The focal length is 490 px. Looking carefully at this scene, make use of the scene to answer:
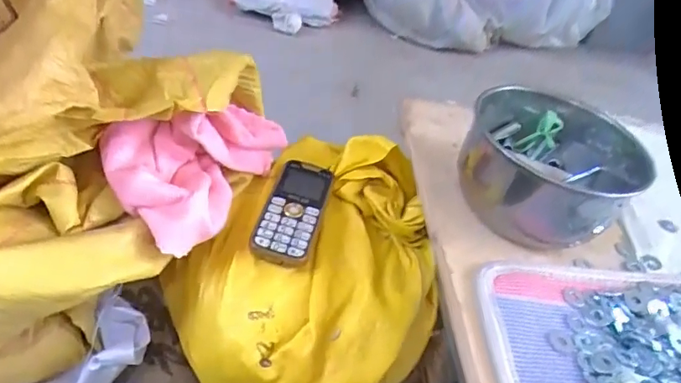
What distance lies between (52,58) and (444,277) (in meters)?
0.354

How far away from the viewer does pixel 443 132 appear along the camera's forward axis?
59.7cm

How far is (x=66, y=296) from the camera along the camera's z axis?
38.9 cm

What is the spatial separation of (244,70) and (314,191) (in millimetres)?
143

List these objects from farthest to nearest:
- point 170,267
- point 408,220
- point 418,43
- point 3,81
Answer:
point 418,43, point 408,220, point 170,267, point 3,81

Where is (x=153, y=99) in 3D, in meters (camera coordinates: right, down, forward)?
(-0.165, -0.081, 0.435)

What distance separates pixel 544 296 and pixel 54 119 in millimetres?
425

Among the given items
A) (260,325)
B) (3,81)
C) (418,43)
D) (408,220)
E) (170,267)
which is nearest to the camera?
(3,81)

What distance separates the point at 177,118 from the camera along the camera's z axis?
17.27 inches

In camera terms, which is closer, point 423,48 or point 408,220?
point 408,220

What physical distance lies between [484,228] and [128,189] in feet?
1.074

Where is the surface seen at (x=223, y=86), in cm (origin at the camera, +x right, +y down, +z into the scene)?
(-11.3, -10.2, 47.5)

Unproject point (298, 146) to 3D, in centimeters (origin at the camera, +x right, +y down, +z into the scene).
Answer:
(-4.9, -5.1, 56.4)

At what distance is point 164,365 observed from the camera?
0.503m

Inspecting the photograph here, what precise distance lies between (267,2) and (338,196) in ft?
5.381

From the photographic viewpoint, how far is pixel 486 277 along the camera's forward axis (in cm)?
41.7

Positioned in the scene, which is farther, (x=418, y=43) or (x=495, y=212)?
(x=418, y=43)

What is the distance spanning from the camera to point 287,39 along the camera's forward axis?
1.926 m

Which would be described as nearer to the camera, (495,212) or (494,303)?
(494,303)

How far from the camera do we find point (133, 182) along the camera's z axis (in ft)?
1.424

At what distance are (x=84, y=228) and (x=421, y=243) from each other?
343mm

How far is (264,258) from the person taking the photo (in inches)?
18.11

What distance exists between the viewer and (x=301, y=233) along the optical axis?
18.86 inches
